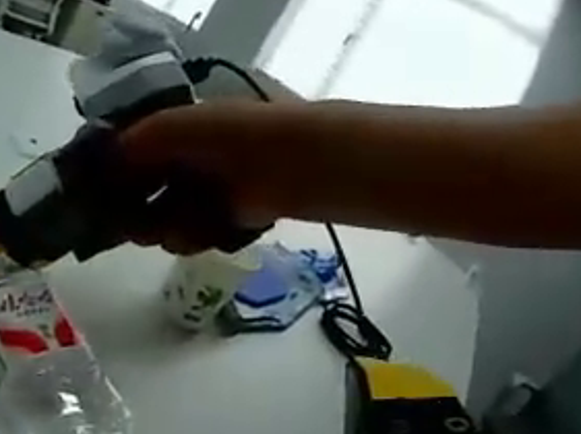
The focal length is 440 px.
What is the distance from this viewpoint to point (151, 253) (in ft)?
1.423

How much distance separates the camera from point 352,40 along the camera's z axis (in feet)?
9.059

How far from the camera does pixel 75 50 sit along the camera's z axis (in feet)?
9.780

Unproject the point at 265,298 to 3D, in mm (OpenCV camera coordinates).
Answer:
(-25, 91, 488)

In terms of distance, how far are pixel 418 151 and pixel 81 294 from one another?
265mm

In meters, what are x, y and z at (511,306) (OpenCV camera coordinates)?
(1.342, 0.532, 2.304)

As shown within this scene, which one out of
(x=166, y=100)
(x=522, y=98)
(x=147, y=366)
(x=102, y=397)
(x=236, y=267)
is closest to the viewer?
(x=102, y=397)

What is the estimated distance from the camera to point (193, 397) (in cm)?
30.3

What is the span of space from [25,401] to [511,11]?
2949 mm

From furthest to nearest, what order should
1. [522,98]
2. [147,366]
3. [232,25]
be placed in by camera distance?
[232,25], [522,98], [147,366]

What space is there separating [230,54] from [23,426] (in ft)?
10.713

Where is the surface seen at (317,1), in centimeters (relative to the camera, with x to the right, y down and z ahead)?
(27.2, -151.7, 287.6)

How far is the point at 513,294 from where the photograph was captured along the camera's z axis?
2305 mm

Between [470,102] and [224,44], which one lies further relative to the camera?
[224,44]

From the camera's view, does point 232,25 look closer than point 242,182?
No

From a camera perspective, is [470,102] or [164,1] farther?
[164,1]

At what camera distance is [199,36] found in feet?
10.704

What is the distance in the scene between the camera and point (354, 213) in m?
0.227

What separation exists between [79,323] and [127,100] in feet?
0.558

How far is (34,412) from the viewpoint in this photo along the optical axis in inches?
6.66

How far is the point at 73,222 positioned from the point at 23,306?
5.4 cm

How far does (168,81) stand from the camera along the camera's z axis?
0.230 metres

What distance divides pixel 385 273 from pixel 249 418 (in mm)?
709
